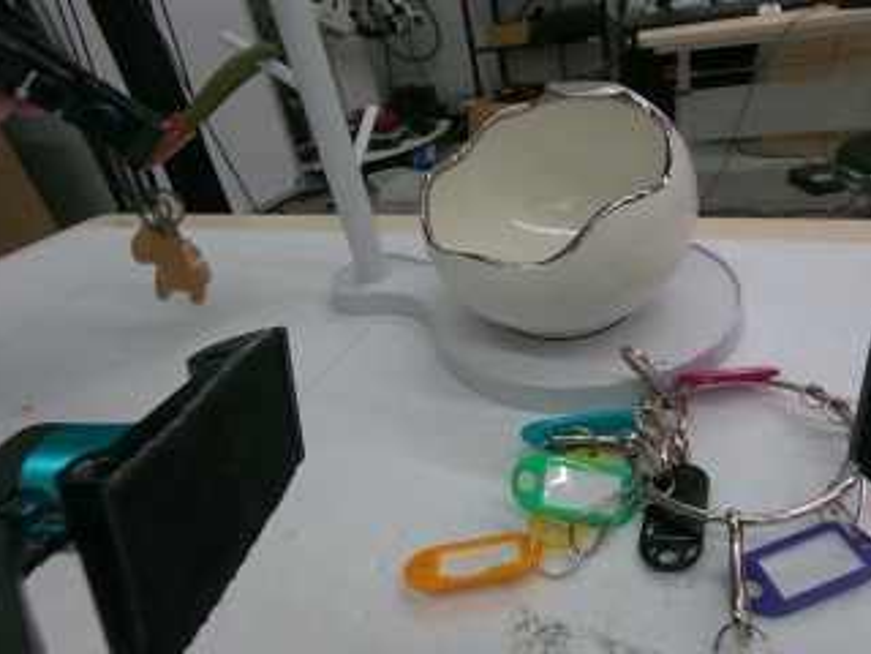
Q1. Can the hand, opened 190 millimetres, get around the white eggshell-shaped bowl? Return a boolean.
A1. True

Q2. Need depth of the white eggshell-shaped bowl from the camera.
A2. Approx. 337 millimetres.

